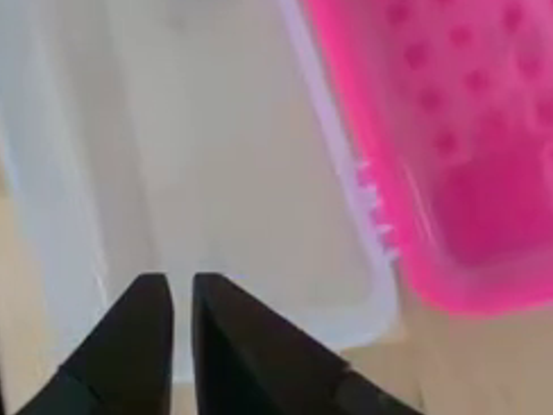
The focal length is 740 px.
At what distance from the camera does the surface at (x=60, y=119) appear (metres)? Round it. I'd estimate 0.32 m.
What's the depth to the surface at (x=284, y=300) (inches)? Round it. Somewhere near 12 in.
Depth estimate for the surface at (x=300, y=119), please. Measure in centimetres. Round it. Roughly 29 cm from the viewpoint.
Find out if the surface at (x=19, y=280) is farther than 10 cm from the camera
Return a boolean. true
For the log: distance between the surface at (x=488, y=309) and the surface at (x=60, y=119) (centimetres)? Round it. Straight line: 19 cm.
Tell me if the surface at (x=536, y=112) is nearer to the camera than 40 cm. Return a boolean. true
